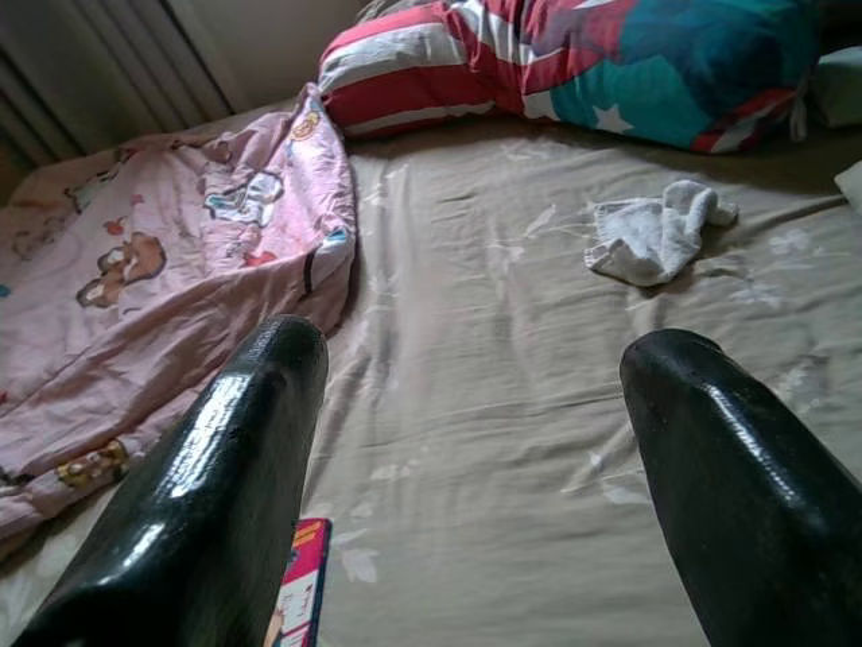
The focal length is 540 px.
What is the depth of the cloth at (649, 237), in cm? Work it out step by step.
True size ~ 19.1 cm
Edges: (585, 256), (737, 213)
Size in pixels = sqrt((737 - 585)**2 + (256 - 213)**2) = 158 px
Distance from the camera = focal length * true size / size in pixels = 540 * 19.1 / 158 = 65.3 cm
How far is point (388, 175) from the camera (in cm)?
96.2
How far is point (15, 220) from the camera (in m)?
1.176
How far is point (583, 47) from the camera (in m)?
0.764
